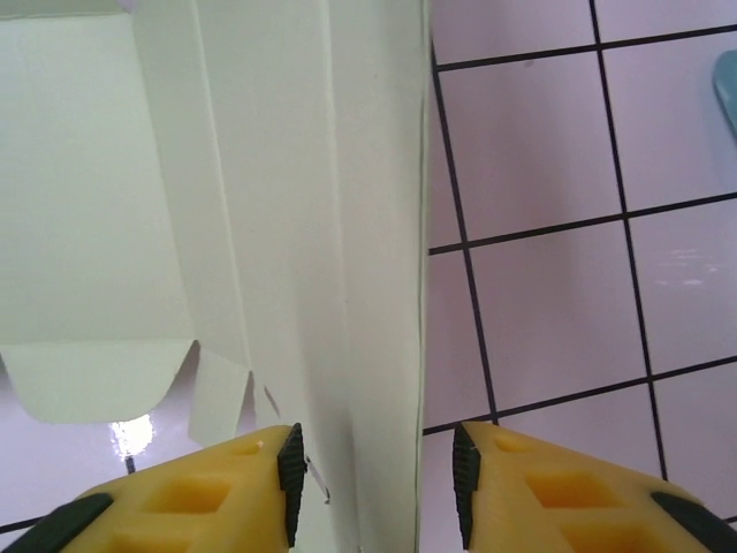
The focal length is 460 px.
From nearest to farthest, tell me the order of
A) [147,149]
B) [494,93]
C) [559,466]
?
[559,466] → [147,149] → [494,93]

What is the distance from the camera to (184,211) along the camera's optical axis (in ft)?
0.730

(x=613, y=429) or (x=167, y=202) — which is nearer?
(x=167, y=202)

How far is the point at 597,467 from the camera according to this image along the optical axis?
0.070 m

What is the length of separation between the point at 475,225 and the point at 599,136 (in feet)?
0.303

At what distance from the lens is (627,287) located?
26.9 centimetres

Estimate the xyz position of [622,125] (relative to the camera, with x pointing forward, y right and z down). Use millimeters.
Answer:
(266, 150, -92)

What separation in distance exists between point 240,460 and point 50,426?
0.219m

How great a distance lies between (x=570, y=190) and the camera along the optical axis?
0.263 m

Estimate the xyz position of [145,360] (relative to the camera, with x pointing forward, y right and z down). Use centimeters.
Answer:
(23.6, -11.6, 4.1)

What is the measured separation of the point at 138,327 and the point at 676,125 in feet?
1.077

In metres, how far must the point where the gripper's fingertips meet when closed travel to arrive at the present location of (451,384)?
0.173

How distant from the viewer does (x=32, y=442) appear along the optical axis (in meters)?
0.232

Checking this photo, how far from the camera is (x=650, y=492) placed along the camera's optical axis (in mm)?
62

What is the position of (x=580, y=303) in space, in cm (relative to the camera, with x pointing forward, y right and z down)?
(26.6, 12.5, 1.3)

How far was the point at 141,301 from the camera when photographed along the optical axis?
0.771 ft

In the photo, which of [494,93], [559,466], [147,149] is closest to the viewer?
[559,466]

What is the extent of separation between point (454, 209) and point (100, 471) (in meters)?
0.236

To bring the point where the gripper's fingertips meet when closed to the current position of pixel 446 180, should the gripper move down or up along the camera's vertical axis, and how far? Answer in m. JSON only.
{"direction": "up", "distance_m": 0.091}

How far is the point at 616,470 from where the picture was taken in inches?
2.71

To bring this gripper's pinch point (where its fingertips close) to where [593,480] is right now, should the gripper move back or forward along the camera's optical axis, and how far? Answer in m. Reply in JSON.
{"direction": "back", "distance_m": 0.026}

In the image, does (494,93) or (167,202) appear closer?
(167,202)

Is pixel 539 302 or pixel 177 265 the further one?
pixel 539 302

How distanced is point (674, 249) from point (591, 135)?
3.38 inches

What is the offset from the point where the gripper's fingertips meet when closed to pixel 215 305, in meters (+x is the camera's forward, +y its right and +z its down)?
(0.128, -0.076, -0.022)

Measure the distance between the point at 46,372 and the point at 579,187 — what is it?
30.8 cm

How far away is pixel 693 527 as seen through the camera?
0.055 m
